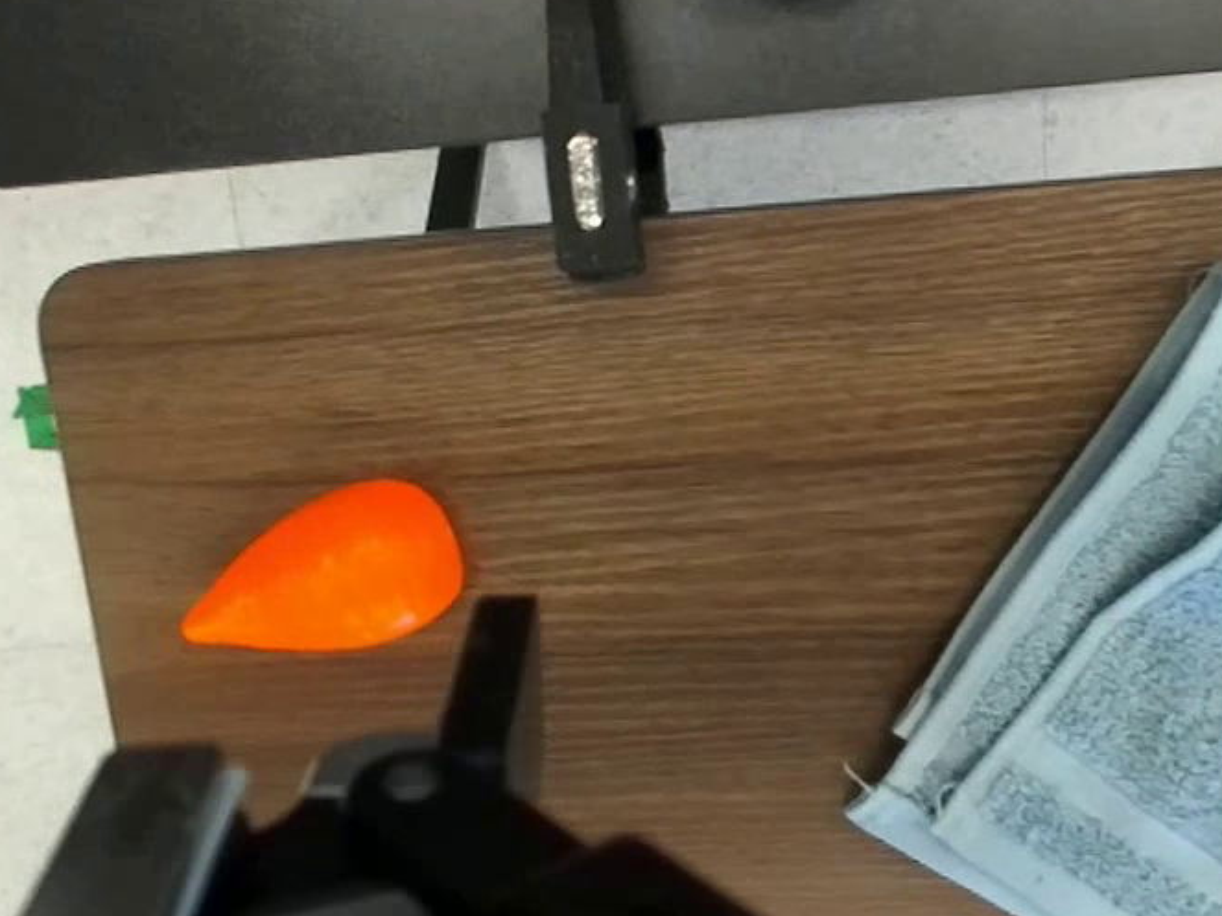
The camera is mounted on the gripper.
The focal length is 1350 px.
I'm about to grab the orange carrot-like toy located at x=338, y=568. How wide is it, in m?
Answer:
roughly 0.038 meters
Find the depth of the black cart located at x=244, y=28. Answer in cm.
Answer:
roughly 34.8 centimeters
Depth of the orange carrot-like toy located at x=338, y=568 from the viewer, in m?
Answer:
roughly 0.337 meters
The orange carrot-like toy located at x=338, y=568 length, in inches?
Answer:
roughly 2.9 inches
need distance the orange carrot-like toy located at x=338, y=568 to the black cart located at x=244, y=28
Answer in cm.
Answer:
roughly 14.1 centimeters
